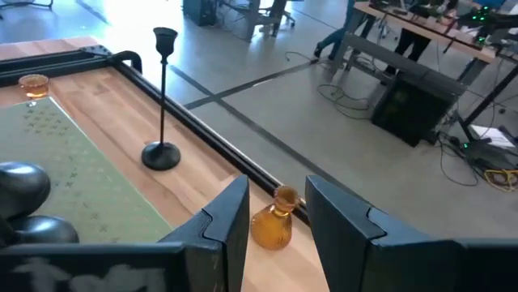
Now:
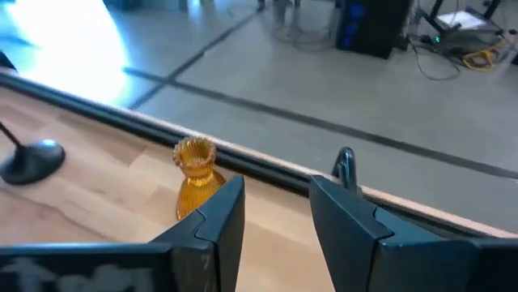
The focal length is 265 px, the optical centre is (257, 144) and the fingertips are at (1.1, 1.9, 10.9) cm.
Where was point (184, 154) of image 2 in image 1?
[280, 194]
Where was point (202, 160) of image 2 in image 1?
[288, 203]
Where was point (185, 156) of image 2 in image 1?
[280, 195]
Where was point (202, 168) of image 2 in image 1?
[287, 207]
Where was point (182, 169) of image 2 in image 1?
[275, 201]
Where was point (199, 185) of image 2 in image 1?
[279, 215]
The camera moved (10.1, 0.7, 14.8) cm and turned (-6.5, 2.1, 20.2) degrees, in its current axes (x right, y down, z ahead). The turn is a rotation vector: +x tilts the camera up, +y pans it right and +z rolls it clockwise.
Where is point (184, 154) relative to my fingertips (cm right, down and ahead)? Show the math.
In image 1: (280, 194)
Lens distortion: small
Corrected for the turn = (280, 194) rotated by (6.5, -2.1, -20.2) degrees = (281, 155)
Parallax in x = 281 - 184 = 97 px
Pixels from centre = 281 - 257 = 24 px
Depth = (focal length × move right - pixels from centre × move ahead) / parallax = (265 × 10.1 - 24 × 14.8) / 97 = (2676.5 - 355.2) / 97 = 2321.3 / 97 = 23.9 cm
Right of the camera = (x - centre x) × depth / focal length = (184 - 257) × 23.9 / 265 = -6.6 cm
Down from the camera = (y - centre y) × depth / focal length = (154 - 144) × 23.9 / 265 = 0.9 cm
From the fingertips = (right, down, depth) - fingertips = (-6.6, 0.9, 23.9) - (1.1, 1.9, 10.9) = (-7.7, -1.0, 13.0) cm
Would the fingertips close on that exact spot? no
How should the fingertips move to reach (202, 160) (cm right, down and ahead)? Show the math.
In image 1: (288, 203)
Lens distortion: small
Corrected for the turn = (288, 203) rotated by (6.5, -2.1, -20.2) degrees = (291, 160)
Parallax in x = 291 - 202 = 89 px
Pixels from centre = 291 - 257 = 34 px
Depth = (focal length × move right - pixels from centre × move ahead) / parallax = (265 × 10.1 - 34 × 14.8) / 89 = (2676.5 - 503.2) / 89 = 2173.3 / 89 = 24.4 cm
Right of the camera = (x - centre x) × depth / focal length = (202 - 257) × 24.4 / 265 = -5.1 cm
Down from the camera = (y - centre y) × depth / focal length = (160 - 144) × 24.4 / 265 = 1.5 cm
From the fingertips = (right, down, depth) - fingertips = (-5.1, 1.5, 24.4) - (1.1, 1.9, 10.9) = (-6.2, -0.4, 13.5) cm
Would the fingertips close on that exact spot? no
